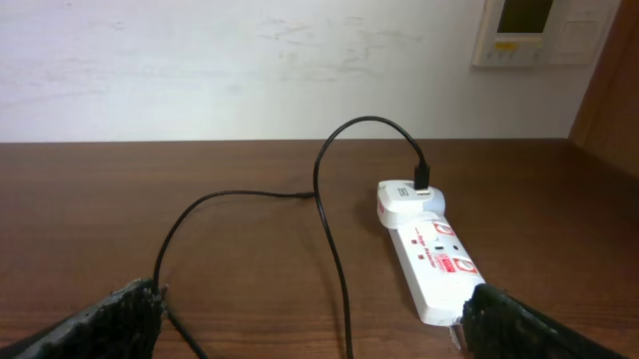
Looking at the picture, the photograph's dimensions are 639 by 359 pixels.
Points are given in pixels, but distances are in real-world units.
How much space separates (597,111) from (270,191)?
2.031 ft

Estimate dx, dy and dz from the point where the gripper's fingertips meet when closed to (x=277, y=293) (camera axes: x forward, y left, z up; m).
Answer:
(0.209, 0.037, -0.073)

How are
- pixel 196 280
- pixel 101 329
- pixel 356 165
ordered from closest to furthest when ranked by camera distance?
pixel 101 329 → pixel 196 280 → pixel 356 165

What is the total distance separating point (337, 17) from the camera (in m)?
0.524

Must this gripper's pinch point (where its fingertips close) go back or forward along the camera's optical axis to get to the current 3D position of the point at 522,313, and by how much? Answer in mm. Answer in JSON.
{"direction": "back", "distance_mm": 22}

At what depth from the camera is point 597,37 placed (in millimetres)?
559

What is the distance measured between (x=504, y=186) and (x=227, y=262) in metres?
0.408

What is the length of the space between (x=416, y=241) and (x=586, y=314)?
157 millimetres

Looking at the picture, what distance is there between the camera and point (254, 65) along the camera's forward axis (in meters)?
0.551

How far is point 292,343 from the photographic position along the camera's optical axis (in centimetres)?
26.1

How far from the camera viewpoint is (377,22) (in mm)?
531

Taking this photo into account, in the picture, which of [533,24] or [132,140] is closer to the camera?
[533,24]

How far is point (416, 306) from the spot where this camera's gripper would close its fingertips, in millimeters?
225

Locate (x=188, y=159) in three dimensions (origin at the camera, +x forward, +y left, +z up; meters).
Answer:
(0.547, 0.217, 0.033)

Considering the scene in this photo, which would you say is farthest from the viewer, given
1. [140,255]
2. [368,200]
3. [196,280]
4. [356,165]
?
[356,165]

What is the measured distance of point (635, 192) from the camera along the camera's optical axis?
0.475 metres

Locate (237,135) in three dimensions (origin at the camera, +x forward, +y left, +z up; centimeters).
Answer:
(61.1, 15.0, 8.2)

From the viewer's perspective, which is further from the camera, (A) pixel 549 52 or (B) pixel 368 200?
(A) pixel 549 52

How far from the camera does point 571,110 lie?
630mm

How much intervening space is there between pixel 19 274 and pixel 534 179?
66.8 cm

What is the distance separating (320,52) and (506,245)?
1.317 feet

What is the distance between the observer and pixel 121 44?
521mm

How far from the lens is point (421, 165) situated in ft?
1.121

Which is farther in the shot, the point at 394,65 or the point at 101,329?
the point at 394,65

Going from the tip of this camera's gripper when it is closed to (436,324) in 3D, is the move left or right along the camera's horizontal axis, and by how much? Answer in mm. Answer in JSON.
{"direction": "right", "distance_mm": 102}

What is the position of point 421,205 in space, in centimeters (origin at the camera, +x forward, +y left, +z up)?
(34.1, -11.1, -2.9)

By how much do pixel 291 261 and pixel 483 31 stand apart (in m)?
0.495
